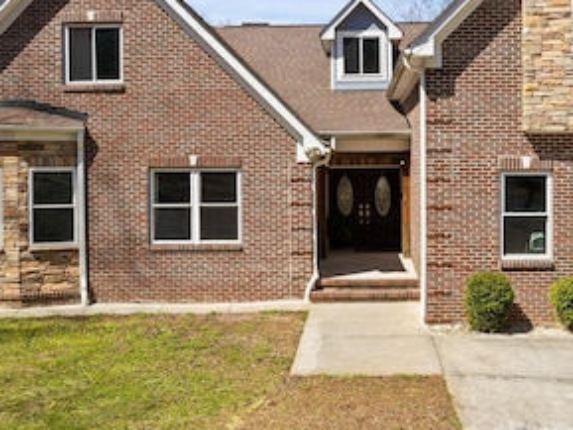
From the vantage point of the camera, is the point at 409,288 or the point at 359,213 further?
the point at 359,213

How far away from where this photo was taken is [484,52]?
12.0 m

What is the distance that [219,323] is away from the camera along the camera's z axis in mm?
13105

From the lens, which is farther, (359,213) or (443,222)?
(359,213)

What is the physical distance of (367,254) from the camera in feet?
62.5

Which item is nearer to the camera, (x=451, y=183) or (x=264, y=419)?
(x=264, y=419)

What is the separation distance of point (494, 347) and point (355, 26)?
982cm

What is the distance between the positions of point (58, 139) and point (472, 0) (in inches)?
323

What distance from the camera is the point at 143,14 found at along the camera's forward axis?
14749mm

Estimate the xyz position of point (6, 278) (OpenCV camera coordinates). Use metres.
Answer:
(-5.26, 1.16, 14.63)

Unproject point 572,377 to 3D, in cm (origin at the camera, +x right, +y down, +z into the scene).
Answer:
(377, 214, 961)

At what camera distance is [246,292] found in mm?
14843

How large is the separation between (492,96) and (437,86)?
951 millimetres

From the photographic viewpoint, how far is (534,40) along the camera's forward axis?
1162 cm

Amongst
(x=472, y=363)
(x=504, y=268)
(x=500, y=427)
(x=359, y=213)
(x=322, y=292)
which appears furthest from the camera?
(x=359, y=213)

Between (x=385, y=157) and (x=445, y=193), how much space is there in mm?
6156

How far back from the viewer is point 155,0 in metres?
14.7

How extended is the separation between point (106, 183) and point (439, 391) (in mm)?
8418

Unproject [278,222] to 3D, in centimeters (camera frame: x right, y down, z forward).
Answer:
(-13, 14, 1472)

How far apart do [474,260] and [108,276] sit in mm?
7168

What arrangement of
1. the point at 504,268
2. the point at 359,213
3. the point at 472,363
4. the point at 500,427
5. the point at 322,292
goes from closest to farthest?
the point at 500,427 → the point at 472,363 → the point at 504,268 → the point at 322,292 → the point at 359,213

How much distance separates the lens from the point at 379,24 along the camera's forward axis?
18096 millimetres

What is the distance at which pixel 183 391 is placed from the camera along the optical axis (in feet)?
30.5
